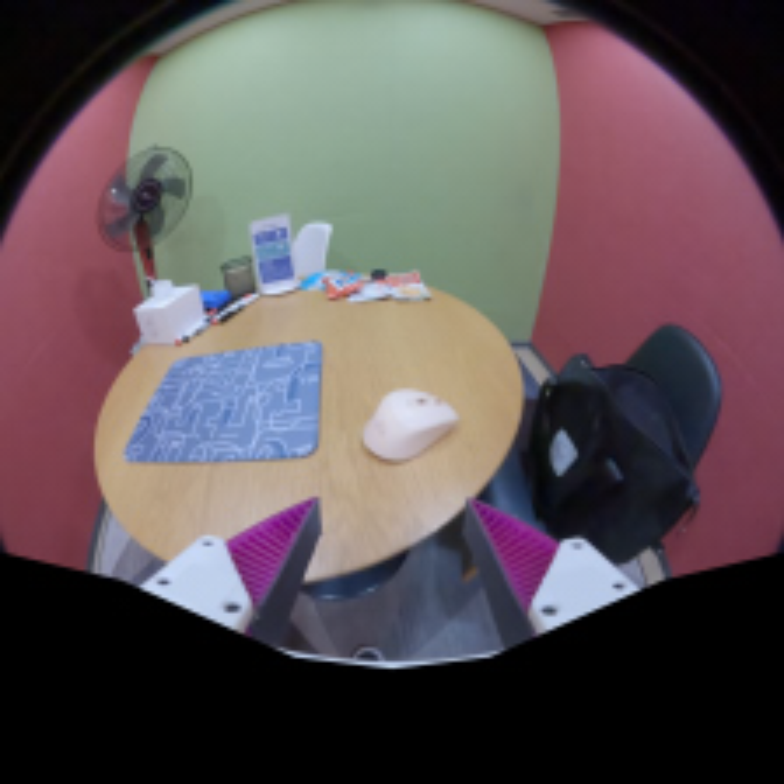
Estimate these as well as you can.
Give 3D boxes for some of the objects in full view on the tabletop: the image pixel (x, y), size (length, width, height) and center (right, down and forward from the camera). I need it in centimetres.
- white computer mouse: [404, 425]; [10.0, 5.5, 5.1]; [2.0, 3.8, 33.5] cm

